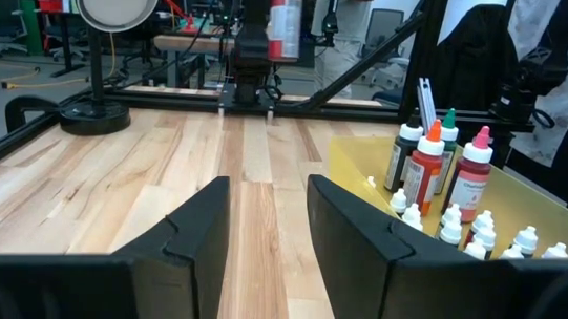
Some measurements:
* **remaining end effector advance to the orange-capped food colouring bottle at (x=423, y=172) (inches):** 10.8
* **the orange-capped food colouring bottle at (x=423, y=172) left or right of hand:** right
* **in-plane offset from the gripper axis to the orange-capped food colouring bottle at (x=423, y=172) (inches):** 8.3 right, 5.1 down
